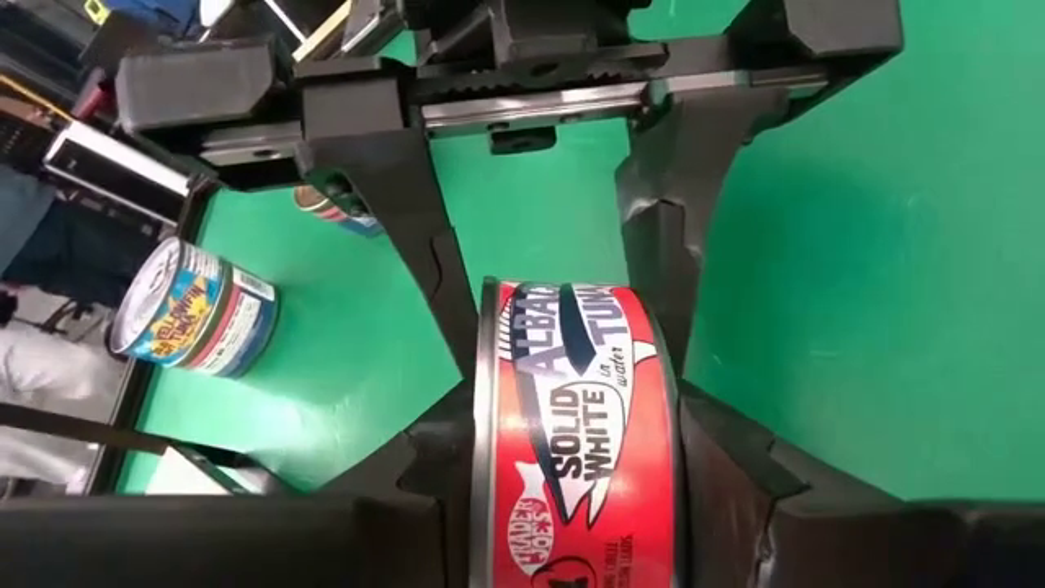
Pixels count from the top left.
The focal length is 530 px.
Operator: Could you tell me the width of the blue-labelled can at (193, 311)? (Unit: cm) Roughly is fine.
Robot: The blue-labelled can at (193, 311) is roughly 11 cm across.
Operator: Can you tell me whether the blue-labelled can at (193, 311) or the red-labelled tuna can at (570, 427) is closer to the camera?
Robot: Comparing how far the blue-labelled can at (193, 311) and the red-labelled tuna can at (570, 427) are from the camera, the nearer is the red-labelled tuna can.
